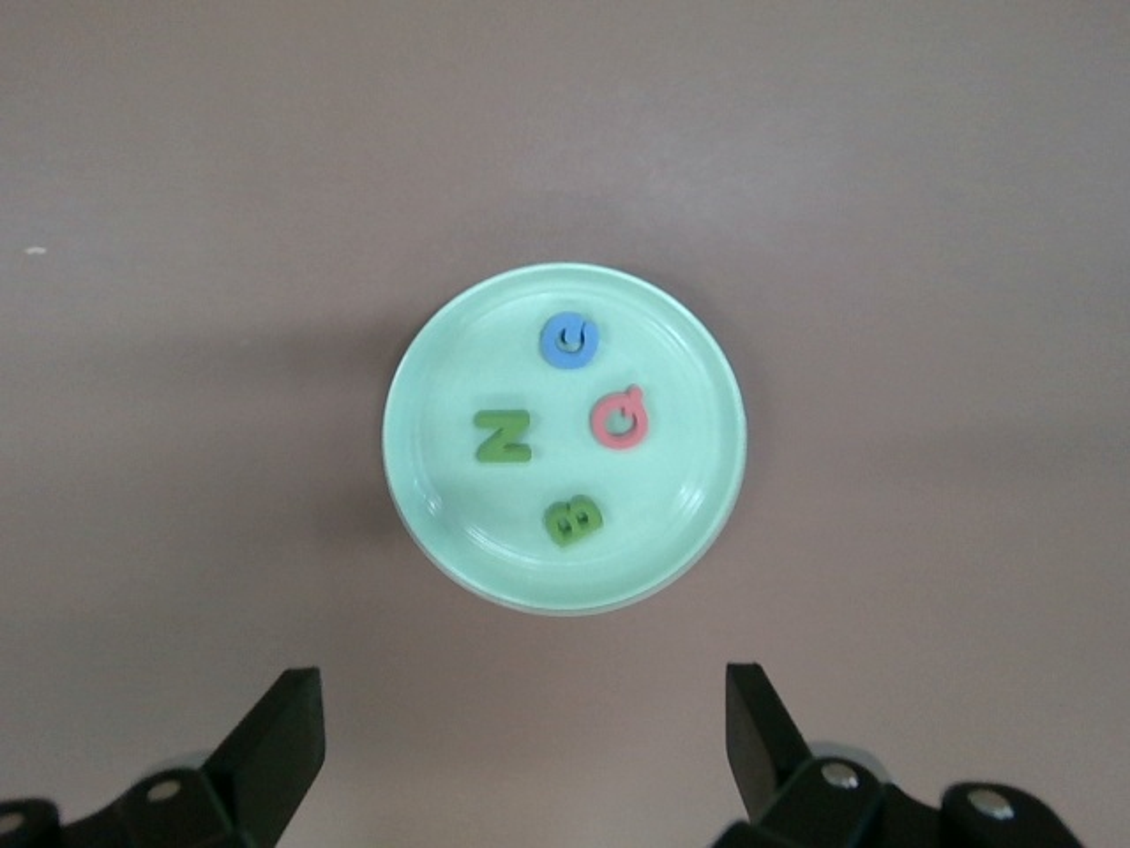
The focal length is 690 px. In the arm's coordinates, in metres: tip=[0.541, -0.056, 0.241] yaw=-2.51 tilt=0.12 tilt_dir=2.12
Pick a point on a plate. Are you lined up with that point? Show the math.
Plate: at (562, 440)
Where the gripper would land: (550, 434)
Gap right in the image ≈ 0.008 m
Gap up in the image ≈ -0.005 m
Image right, in the arm's axes = (cos(yaw), sin(yaw)) = (cos(-2.51), sin(-2.51)) = (-0.807, -0.590)
Image up, in the arm's axes = (-sin(yaw), cos(yaw)) = (0.590, -0.807)
Move = gap right × image right + gap up × image up = 0.008 × (-0.807, -0.590) + (-0.005) × (0.590, -0.807) = (-0.009, -0.001) m
Goal = tip + move = (0.541, -0.056) + (-0.009, -0.001) = (0.532, -0.057) m
Length of the move = √((-0.009)² + (-0.001)²) = 0.009 m
Lined up (within 0.02 m)? 0.009 < 0.02, so yes
